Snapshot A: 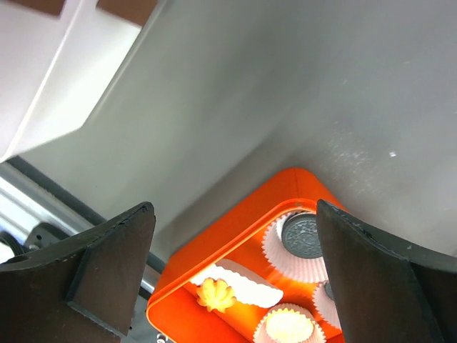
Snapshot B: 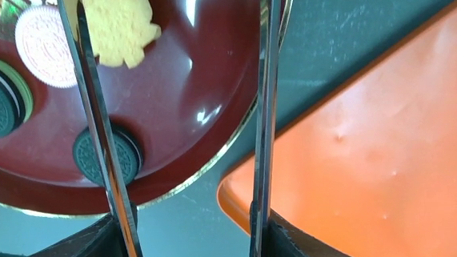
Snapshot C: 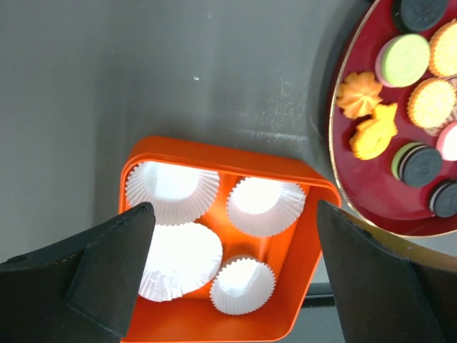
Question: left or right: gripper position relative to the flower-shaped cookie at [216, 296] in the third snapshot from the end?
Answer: right

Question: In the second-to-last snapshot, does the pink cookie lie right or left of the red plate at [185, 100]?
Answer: left

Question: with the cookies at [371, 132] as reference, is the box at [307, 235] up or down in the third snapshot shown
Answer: down

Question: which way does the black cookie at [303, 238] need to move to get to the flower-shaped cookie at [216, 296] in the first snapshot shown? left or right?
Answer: left

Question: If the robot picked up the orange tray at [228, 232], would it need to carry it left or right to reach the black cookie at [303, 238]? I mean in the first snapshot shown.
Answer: right

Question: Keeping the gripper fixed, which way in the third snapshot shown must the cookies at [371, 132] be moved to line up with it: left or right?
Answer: left

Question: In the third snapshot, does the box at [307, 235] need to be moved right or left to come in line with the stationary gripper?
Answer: left

